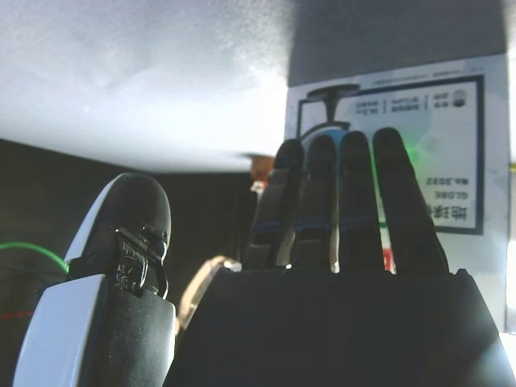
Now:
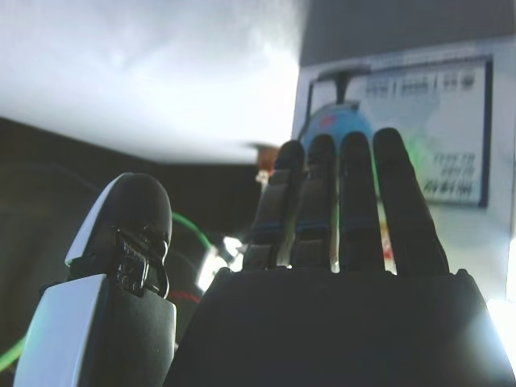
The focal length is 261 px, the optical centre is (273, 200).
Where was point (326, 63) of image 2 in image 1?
[314, 83]
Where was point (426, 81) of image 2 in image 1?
[417, 102]
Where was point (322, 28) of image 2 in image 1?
[308, 50]
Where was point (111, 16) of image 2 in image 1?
[92, 41]
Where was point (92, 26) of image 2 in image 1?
[73, 51]
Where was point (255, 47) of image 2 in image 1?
[242, 68]
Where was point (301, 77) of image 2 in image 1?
[290, 98]
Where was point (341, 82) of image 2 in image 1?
[330, 102]
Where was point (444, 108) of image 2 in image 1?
[436, 130]
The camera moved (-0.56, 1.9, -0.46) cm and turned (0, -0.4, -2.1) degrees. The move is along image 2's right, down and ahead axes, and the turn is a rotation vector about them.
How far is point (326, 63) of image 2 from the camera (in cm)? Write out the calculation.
In image 1: (314, 83)
Lens distortion: small
Without the rotation = (314, 83) rotated by (0, 0.4, 2.1) degrees = (320, 84)
Parallax in y = 84 − 63 = 21 px
Pixels from centre = 84 − 200 = -116 px
Depth = (focal length × move down − pixels from centre × move ahead) / parallax = (261 × 1.9 − (-116) × (-0.46)) / 21 = (495.9 − 53.36) / 21 = 442.54 / 21 = 21.1 cm
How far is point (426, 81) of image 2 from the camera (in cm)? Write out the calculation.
In image 1: (417, 102)
Lens distortion: small
Without the rotation = (417, 102) rotated by (0, 0.4, 2.1) degrees = (423, 107)
Parallax in y = 107 − 81 = 26 px
Pixels from centre = 107 − 200 = -93 px
Depth = (focal length × move down − pixels from centre × move ahead) / parallax = (261 × 1.9 − (-93) × (-0.46)) / 26 = (495.9 − 42.78) / 26 = 453.12 / 26 = 17.4 cm
